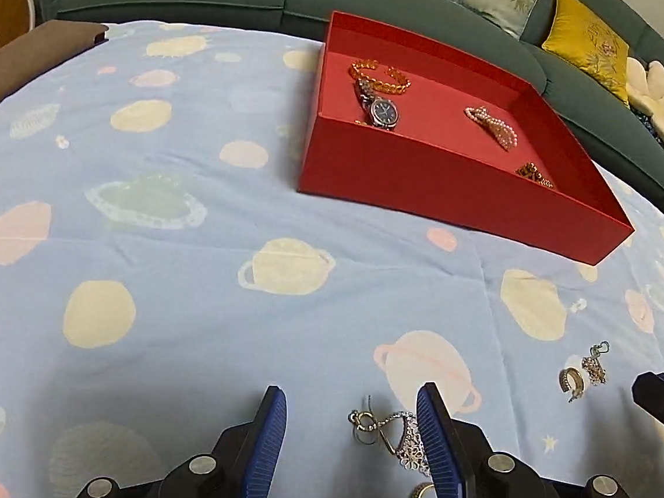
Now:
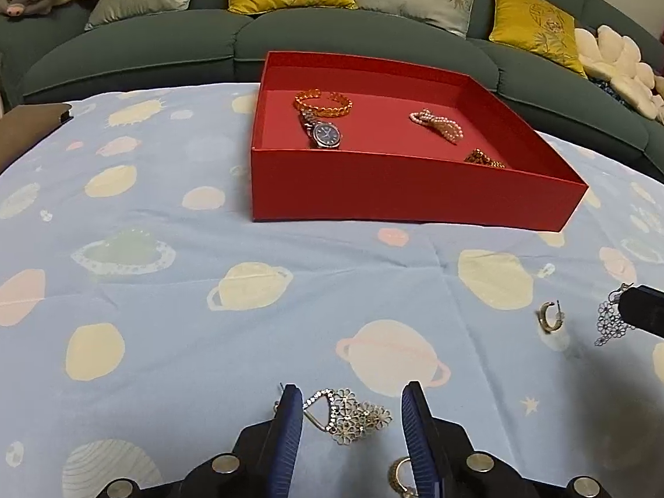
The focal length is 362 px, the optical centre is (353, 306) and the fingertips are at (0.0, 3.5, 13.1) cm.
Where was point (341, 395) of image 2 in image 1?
[374, 408]
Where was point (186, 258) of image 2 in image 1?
[218, 220]
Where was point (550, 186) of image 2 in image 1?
[594, 218]
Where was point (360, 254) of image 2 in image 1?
[407, 251]
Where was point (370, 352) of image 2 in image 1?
[407, 363]
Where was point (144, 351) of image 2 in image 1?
[157, 323]
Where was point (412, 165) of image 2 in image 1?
[466, 165]
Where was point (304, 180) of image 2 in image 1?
[358, 158]
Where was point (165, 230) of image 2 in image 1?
[196, 183]
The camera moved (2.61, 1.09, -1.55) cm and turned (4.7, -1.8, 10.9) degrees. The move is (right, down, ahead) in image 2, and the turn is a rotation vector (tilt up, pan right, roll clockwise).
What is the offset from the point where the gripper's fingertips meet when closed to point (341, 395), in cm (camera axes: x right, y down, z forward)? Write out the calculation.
Match in image 1: (374, 408)
Lens distortion: small
Corrected for the turn = (374, 408) rotated by (-4.7, 1.8, -10.9) degrees = (408, 434)
Parallax in x = 408 - 341 = 67 px
Pixels from centre = 408 - 353 = 55 px
Depth = (focal length * move right - pixels from centre * move ahead) / parallax = (362 * 2.61 - 55 * (-1.55)) / 67 = (944.82 - (-85.25)) / 67 = 1030.07 / 67 = 15.4 cm
Right of the camera = (x - centre x) * depth / focal length = (341 - 353) * 15.4 / 362 = -0.5 cm
Down from the camera = (y - centre y) * depth / focal length = (395 - 306) * 15.4 / 362 = 3.8 cm
Offset = (right, down, depth) - fingertips = (-0.5, 3.8, 15.4) - (0.0, 3.5, 13.1) = (-0.5, 0.3, 2.3) cm
Between the fingers? no
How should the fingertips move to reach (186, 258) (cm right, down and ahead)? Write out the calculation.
Match in image 1: (218, 220)
Lens distortion: too large to triangulate
Estimated depth: about 18.4 cm
Right of the camera: about -9.2 cm
Down from the camera: about -2.7 cm
Offset = (right, down, depth) - fingertips = (-9.2, -2.7, 18.4) - (0.0, 3.5, 13.1) = (-9.2, -6.2, 5.3) cm
Between the fingers? no
